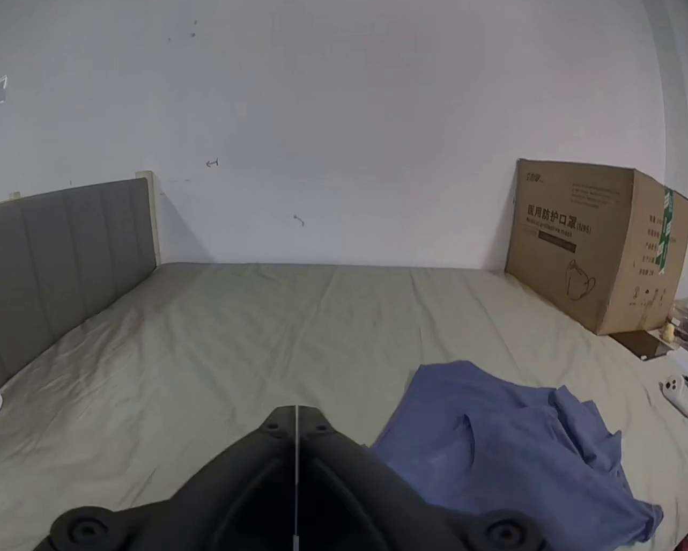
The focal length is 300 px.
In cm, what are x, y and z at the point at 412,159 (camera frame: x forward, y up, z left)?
(110.1, 44.0, -27.1)

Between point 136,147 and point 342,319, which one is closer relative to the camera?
point 342,319

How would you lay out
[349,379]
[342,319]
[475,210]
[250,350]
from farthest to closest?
[475,210] > [342,319] > [250,350] > [349,379]

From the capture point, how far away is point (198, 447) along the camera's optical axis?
339 mm

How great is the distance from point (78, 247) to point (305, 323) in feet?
2.08

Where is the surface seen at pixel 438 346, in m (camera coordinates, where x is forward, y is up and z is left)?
(0.641, -0.154, -0.210)

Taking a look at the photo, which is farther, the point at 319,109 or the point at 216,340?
the point at 319,109

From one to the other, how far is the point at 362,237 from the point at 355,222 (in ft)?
0.21

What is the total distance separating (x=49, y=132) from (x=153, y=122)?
621mm

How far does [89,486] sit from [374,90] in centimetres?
130.1

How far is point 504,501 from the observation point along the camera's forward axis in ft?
0.94

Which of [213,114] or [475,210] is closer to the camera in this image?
[213,114]

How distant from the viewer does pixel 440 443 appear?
1.274ft

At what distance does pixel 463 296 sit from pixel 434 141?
0.60 meters

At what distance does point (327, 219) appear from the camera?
45.22 inches

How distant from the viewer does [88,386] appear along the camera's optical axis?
1.285 feet

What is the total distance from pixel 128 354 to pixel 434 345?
653 mm

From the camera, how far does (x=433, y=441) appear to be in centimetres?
39.1

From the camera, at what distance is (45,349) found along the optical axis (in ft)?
1.48

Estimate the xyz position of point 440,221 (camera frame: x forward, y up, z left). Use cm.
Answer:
(119.5, 21.5, -39.4)

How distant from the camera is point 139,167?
98.9 cm

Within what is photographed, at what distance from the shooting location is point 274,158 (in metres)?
1.05

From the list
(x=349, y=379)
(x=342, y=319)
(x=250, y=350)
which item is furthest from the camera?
(x=342, y=319)
